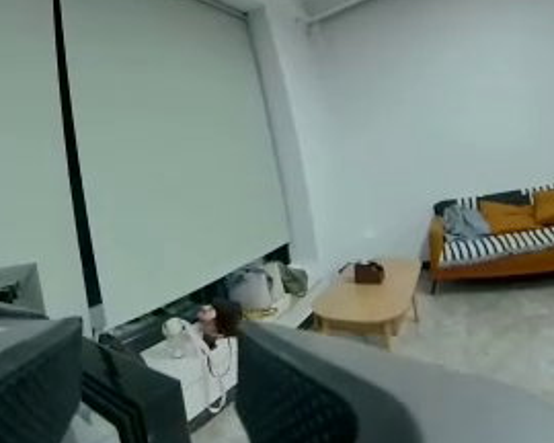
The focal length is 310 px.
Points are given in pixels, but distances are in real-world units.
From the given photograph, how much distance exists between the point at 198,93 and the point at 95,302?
140.3cm

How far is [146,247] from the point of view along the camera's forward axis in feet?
4.712

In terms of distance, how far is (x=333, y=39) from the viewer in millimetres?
3271

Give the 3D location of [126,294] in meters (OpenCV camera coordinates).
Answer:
(-0.668, 0.360, 1.316)

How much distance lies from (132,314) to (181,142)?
3.228 feet

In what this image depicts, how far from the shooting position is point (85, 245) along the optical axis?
1.168 metres

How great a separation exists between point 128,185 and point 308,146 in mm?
1766

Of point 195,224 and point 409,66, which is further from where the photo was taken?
point 409,66

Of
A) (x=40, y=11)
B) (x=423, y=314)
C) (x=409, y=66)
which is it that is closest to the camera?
(x=40, y=11)

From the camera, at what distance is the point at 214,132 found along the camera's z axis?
6.439 feet

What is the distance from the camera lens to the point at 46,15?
3.111ft

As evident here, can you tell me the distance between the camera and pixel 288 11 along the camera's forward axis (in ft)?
9.191

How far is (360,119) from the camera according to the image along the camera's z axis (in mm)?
3367

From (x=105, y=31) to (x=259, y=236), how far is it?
5.620 ft

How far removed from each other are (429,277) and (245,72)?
2.508 meters

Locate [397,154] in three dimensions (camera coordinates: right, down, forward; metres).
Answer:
(1.253, -0.645, 3.298)

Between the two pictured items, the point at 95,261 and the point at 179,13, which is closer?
the point at 95,261

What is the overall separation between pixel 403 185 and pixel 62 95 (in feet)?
10.445

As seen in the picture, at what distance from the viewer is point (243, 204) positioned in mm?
2190

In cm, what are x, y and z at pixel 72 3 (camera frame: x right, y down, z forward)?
(-92.7, -109.1, 105.7)

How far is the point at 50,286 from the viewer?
1.021 metres

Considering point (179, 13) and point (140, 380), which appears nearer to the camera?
point (140, 380)

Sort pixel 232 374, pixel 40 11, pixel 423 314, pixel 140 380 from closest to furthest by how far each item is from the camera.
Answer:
pixel 140 380
pixel 40 11
pixel 232 374
pixel 423 314
